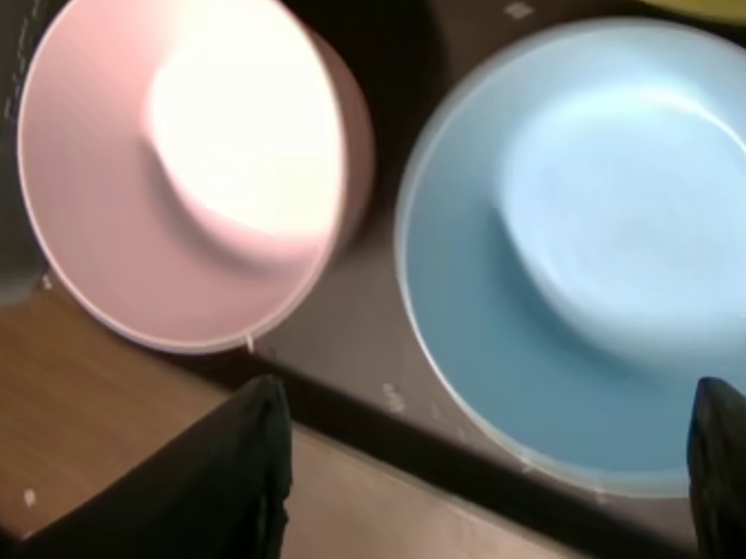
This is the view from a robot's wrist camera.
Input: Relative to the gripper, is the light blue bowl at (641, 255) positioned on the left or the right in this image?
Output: right
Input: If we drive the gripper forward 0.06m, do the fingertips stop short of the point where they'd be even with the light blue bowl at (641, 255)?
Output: yes
